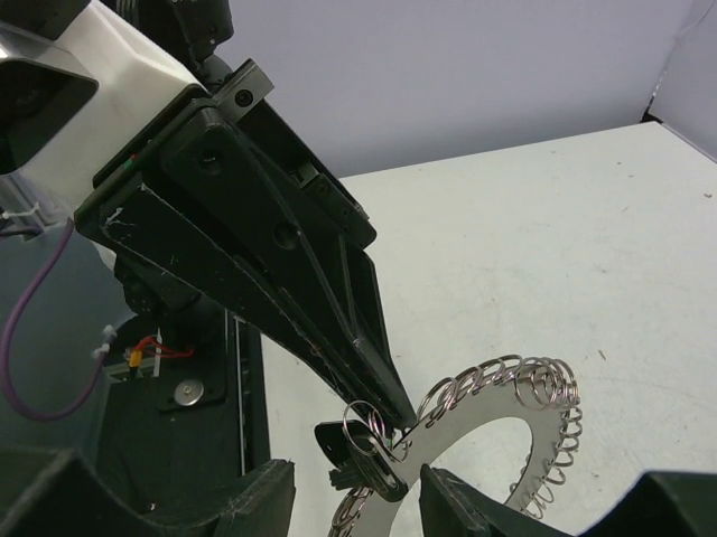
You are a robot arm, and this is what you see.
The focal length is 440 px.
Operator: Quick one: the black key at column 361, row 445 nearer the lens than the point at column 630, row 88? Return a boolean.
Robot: true
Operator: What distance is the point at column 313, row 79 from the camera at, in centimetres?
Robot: The depth is 62.0 cm.
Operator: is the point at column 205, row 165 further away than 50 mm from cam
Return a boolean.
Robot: true
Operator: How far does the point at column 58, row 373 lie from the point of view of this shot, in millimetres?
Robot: 439 mm from the camera.
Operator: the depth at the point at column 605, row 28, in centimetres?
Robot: About 63.4 cm from the camera.
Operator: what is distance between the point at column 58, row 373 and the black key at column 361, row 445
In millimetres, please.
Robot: Roughly 416 mm in a straight line.
